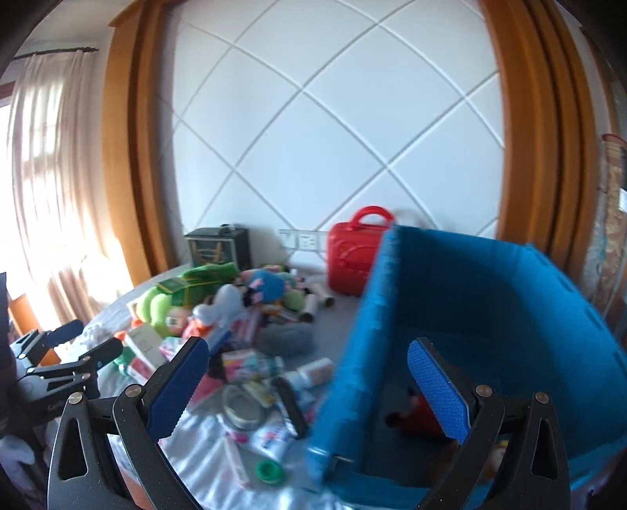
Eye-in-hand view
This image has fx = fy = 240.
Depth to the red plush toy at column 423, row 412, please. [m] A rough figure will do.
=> 0.33
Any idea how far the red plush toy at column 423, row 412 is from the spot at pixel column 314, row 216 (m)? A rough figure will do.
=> 0.76
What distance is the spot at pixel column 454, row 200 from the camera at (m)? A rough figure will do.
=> 0.75
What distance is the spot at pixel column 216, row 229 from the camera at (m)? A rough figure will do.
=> 1.01
